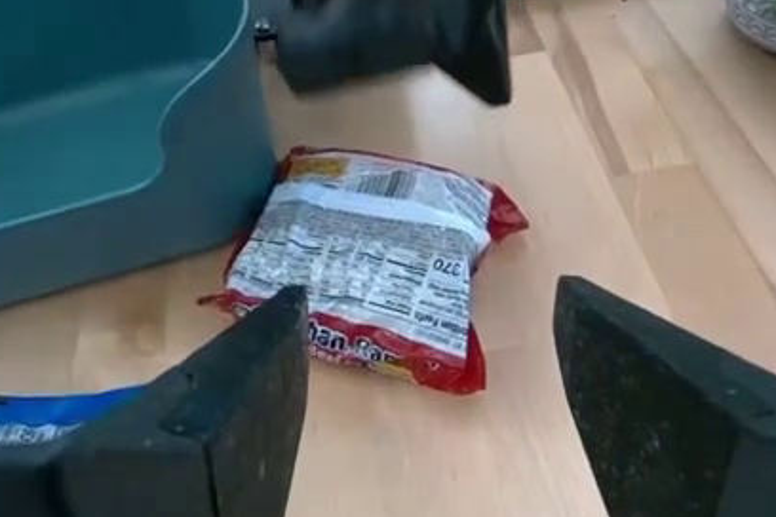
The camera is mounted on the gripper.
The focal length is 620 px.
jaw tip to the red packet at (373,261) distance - 16.8 centimeters
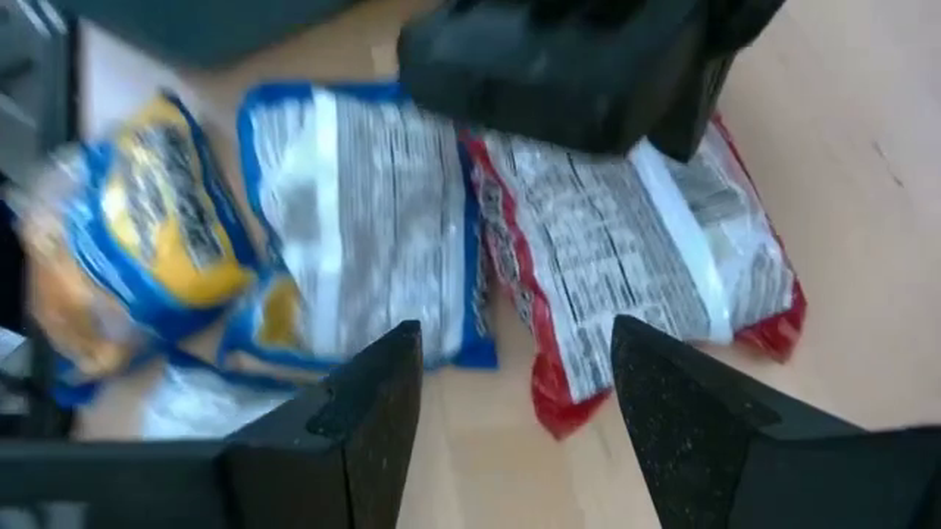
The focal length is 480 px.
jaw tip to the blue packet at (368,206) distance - 10.5 centimeters
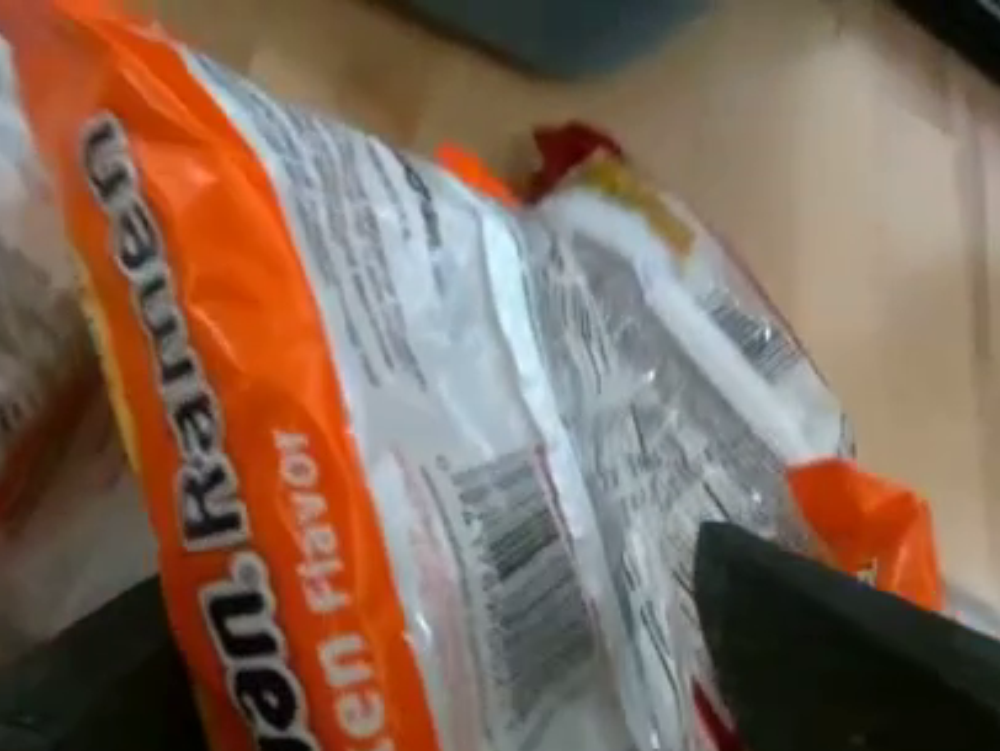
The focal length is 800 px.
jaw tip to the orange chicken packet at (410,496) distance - 3.7 centimeters
